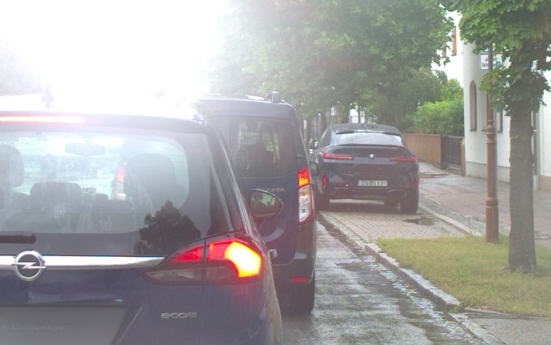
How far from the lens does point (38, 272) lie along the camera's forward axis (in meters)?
5.15

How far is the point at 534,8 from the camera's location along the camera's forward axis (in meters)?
13.4

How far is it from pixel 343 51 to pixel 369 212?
38.3ft

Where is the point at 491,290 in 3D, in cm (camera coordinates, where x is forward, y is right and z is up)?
(1378, 191, -103)

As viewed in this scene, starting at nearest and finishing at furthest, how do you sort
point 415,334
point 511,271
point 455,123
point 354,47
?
point 415,334 < point 511,271 < point 354,47 < point 455,123

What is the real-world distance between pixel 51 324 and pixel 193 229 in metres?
0.59

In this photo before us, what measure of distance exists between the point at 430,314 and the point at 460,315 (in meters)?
0.58

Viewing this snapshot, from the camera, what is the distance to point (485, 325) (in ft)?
40.0

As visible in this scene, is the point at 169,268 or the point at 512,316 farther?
the point at 512,316

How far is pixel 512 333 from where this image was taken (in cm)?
1174

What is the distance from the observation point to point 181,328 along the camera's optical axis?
531cm

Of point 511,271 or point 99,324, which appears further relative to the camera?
point 511,271

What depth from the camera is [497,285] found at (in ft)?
46.1

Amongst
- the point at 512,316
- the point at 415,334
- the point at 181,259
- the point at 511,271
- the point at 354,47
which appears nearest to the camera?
the point at 181,259

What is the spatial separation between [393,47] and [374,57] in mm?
908

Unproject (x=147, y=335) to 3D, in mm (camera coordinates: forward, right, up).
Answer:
(5313, -441, -556)

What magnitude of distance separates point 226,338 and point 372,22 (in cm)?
3532

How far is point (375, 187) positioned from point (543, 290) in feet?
46.4

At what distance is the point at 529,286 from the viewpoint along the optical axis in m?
14.2

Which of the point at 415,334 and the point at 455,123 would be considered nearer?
the point at 415,334

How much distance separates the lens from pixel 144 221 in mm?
5549

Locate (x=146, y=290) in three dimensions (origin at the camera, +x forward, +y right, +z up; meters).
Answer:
(5.41, -0.45, -0.41)

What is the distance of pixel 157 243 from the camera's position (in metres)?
5.35
